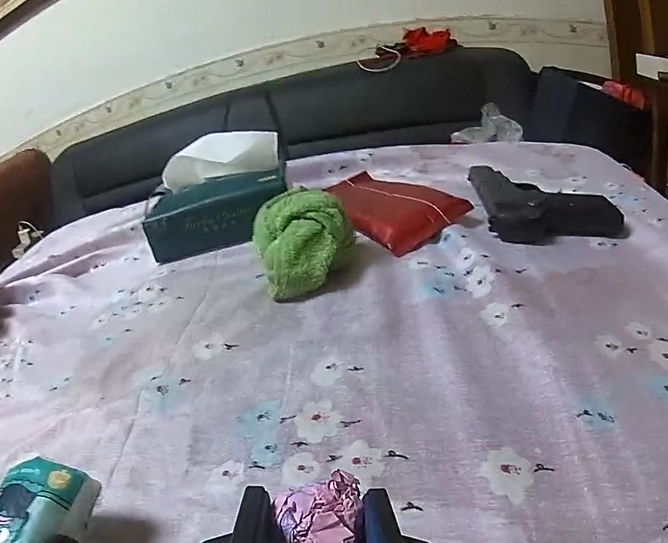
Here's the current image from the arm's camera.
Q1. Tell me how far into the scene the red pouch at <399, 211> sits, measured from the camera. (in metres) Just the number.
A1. 0.379

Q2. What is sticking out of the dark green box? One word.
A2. Tissue

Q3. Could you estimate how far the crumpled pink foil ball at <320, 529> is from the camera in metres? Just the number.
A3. 0.095

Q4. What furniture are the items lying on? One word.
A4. Bed

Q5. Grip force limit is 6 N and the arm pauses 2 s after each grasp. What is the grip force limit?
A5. 6 N

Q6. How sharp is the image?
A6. Slightly soft and grainy

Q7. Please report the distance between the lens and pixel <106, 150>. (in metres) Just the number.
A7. 1.537

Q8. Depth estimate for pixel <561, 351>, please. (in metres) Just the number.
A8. 0.218

